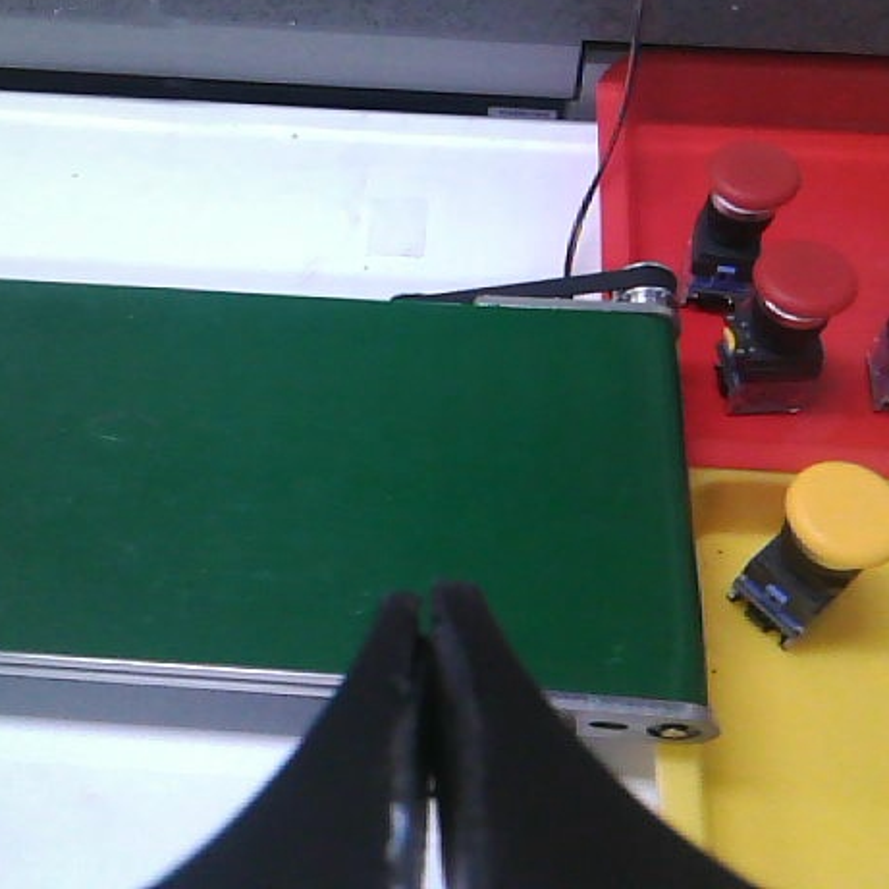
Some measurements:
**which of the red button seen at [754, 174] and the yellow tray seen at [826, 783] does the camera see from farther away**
red button

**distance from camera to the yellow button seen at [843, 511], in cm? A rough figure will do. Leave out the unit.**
31

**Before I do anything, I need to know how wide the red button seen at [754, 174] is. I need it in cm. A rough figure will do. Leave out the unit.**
4

